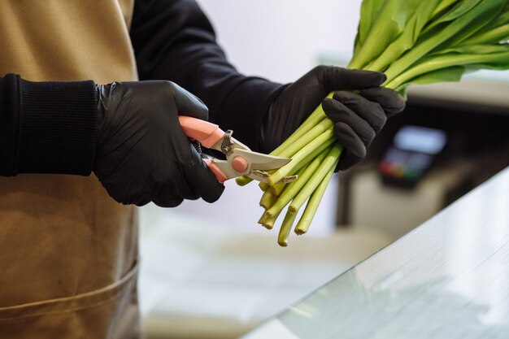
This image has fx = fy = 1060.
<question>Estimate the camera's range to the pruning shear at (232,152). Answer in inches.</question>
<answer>About 38.0 in.</answer>
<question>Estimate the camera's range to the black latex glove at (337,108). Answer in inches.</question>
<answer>About 40.6 in.</answer>
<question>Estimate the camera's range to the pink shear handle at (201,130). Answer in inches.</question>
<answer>About 38.0 in.</answer>
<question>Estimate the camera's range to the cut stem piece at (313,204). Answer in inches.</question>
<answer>About 40.2 in.</answer>
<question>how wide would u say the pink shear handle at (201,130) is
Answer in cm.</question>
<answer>About 1.8 cm.</answer>
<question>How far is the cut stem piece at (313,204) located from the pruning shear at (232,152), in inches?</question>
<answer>About 4.3 in.</answer>
